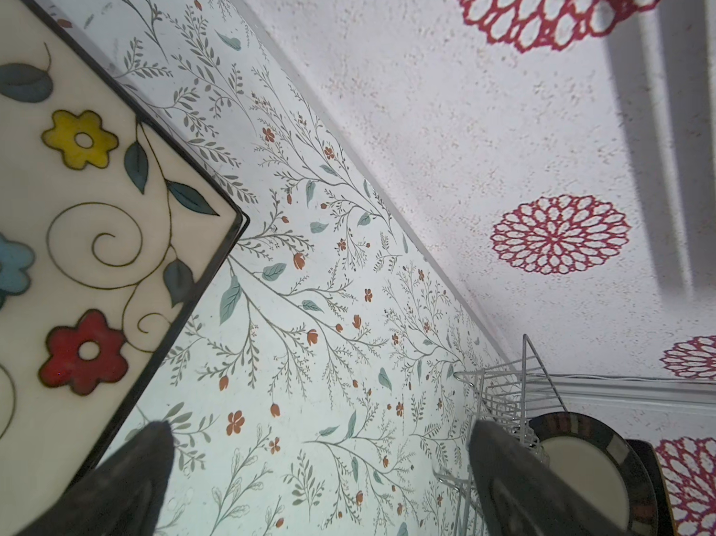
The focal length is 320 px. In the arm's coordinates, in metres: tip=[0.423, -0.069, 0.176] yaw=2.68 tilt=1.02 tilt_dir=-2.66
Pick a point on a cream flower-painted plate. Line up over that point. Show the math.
Cream flower-painted plate: at (15, 220)
Where the gripper would land: (137, 397)
Offset right in the picture ≈ -0.079 m
Offset up in the picture ≈ 0.086 m
Picture right, in the arm's axes = (cos(yaw), sin(yaw)) = (cos(2.68), sin(2.68)) = (-0.895, 0.445)
Picture up, in the arm's axes = (-sin(yaw), cos(yaw)) = (-0.445, -0.895)
Move = offset right × picture right + offset up × picture up = -0.079 × (-0.895, 0.445) + 0.086 × (-0.445, -0.895) = (0.032, -0.112) m
Target = tip + move = (0.423, -0.069) + (0.032, -0.112) = (0.455, -0.181) m
Length of the move = √(0.032² + (-0.112)²) = 0.116 m
Lined up before the move (within 0.02 m)? 0.116 ≥ 0.02, so no
